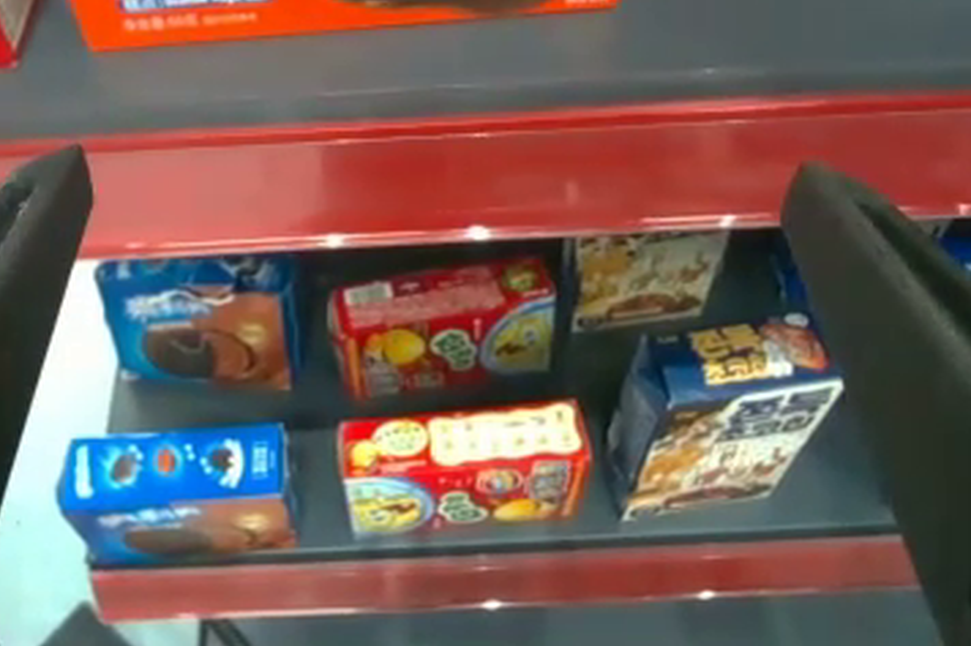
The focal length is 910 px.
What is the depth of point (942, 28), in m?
0.276
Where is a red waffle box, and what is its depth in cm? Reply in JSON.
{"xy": [478, 467], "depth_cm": 53.5}
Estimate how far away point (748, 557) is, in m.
0.575
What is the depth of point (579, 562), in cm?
57.8
